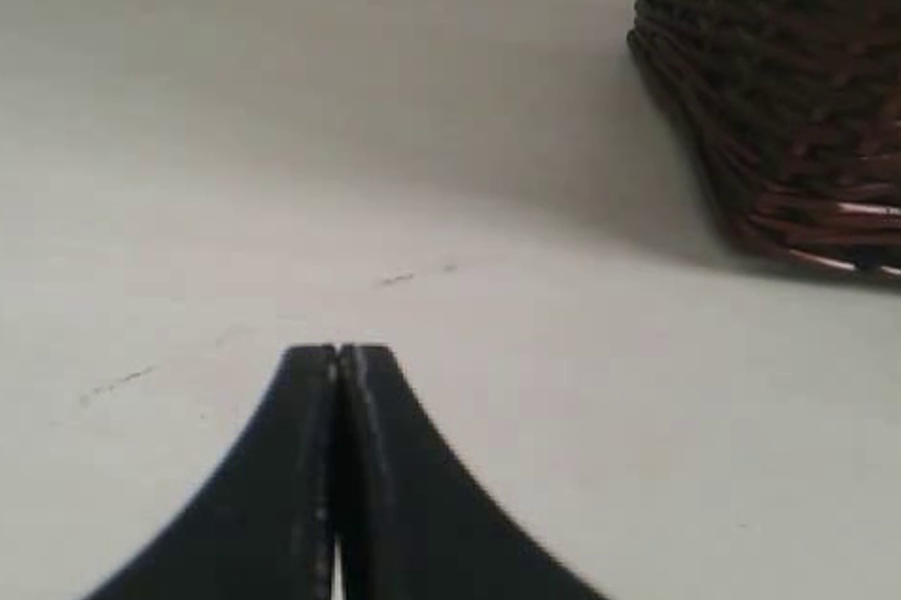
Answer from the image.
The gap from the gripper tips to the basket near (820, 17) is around 31.1 cm.
